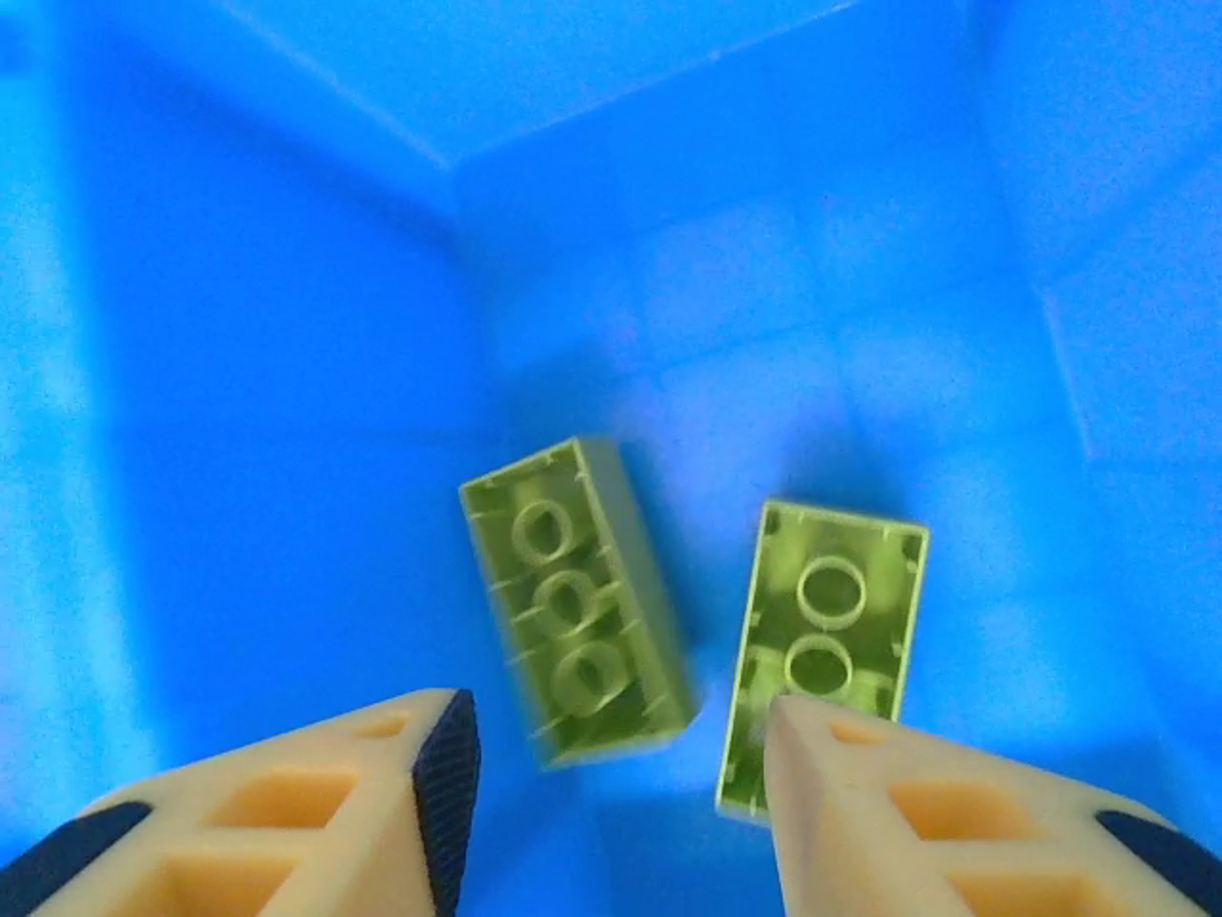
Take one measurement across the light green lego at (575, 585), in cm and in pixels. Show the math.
Real size ≈ 6.3 cm
Endpoints: (535, 454), (625, 747)
Apparent size = √((625 − 535)² + (747 − 454)²) = 307 px
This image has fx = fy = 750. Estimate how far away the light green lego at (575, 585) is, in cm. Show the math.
Distance from the camera = focal length × real size / apparent size = 750 × 6.3 / 307 = 15.4 cm
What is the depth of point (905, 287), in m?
0.164
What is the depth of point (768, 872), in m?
0.173
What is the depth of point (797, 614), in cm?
15.0
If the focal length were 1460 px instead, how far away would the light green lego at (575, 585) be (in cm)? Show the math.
Distance from the camera = focal length × real size / apparent size = 1460 × 6.3 / 307 = 30.0 cm
